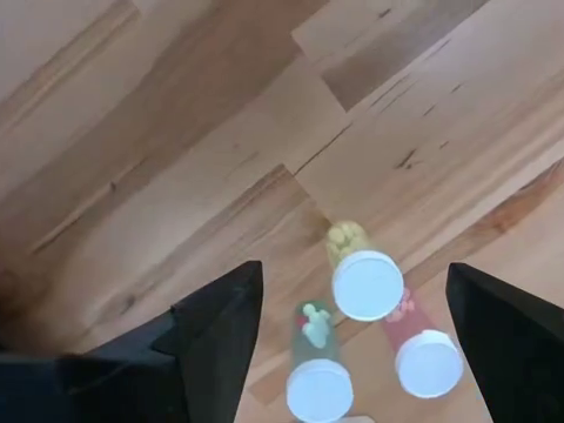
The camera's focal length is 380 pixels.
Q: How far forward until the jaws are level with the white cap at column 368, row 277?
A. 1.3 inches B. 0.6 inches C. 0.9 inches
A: A
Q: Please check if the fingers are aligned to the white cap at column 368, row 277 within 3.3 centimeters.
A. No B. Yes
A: B
